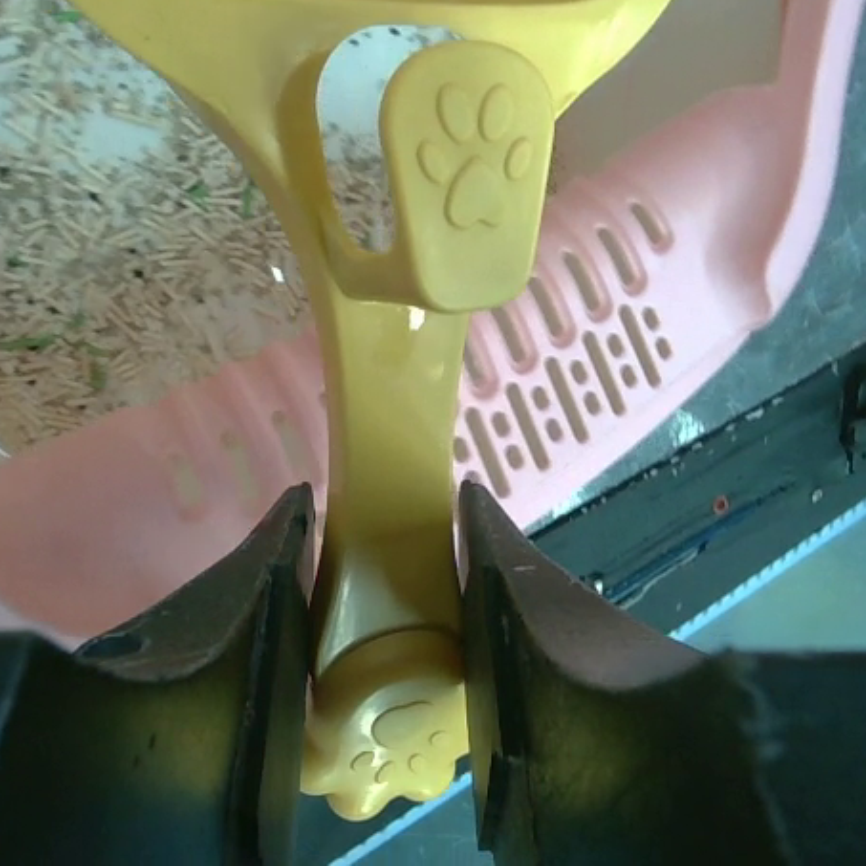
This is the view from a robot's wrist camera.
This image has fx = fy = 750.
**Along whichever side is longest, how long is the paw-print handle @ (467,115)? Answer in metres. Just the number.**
0.031

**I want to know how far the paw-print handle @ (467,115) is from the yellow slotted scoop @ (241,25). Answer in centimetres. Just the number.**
2.9

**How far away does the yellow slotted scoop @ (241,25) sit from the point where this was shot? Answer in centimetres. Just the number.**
8.7

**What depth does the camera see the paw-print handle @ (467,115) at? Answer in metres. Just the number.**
0.085

